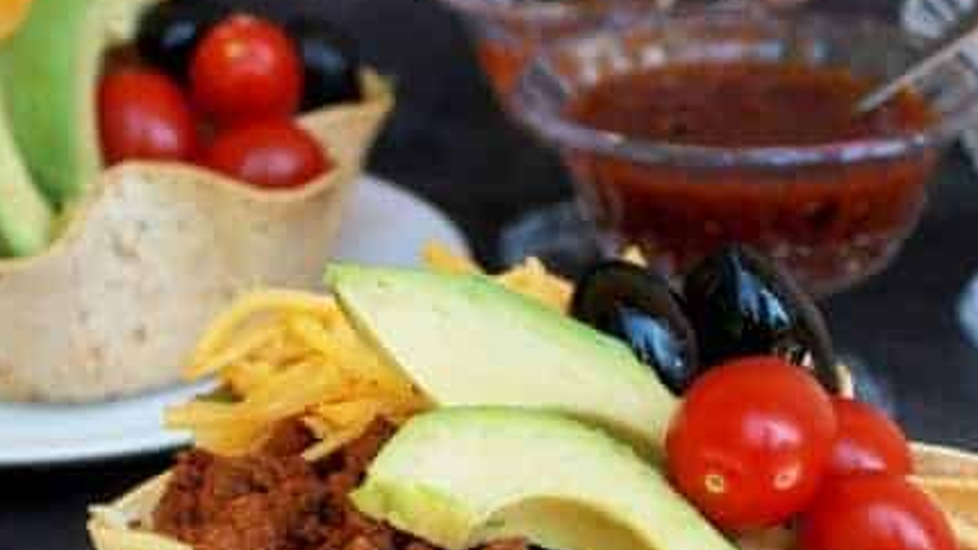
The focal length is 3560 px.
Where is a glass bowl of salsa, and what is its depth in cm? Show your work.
Pixel: (744, 135)
Edges: (517, 112), (940, 153)
Span in pixels = sqrt((940 - 517)^2 + (153 - 112)^2) = 425 px
Actual span: about 10.2 cm
Distance from the camera = focal length * actual span / span in pixels = 3560 * 10.2 / 425 = 85.4 cm
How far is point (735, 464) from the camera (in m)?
0.593
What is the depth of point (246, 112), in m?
0.861
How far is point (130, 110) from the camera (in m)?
0.837
